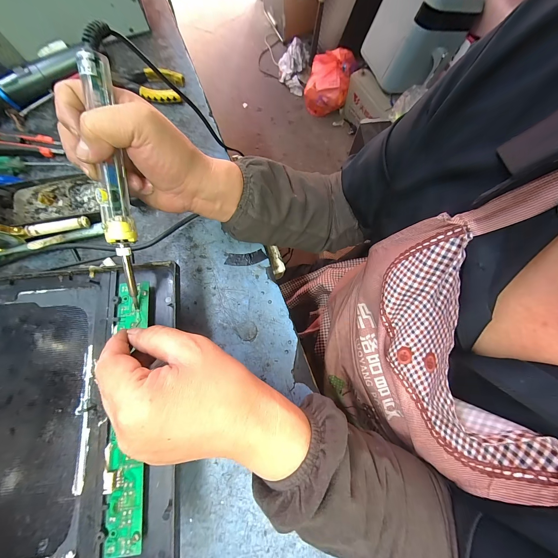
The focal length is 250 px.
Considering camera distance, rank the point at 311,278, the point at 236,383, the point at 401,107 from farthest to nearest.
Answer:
1. the point at 401,107
2. the point at 311,278
3. the point at 236,383

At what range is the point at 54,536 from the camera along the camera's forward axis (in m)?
0.219

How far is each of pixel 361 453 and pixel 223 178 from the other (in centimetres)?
28.6

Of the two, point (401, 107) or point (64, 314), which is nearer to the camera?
point (64, 314)

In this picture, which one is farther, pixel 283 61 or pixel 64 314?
pixel 283 61

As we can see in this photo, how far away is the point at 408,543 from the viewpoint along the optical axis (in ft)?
0.636

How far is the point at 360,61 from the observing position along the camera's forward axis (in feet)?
4.187

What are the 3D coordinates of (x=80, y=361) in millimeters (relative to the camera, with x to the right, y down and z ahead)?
(-205, 85, 254)

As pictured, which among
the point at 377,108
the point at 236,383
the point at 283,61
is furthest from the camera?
the point at 283,61

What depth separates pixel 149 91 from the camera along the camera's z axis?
388 millimetres

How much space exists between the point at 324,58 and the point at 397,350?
61.45 inches

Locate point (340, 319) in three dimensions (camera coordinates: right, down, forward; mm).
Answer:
(97, 65, 391)

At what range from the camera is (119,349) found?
18.3cm

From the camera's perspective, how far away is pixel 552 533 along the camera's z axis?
14.8 cm

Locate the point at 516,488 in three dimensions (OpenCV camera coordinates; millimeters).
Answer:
(162, 143, 167)

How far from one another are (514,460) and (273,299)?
248mm

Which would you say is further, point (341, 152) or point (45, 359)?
point (341, 152)

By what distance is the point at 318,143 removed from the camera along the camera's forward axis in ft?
4.445

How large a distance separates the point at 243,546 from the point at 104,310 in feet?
0.957

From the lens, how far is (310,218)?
1.089 ft

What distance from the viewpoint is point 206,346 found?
0.616ft

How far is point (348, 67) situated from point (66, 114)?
1508 mm

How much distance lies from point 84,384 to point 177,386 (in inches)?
6.44
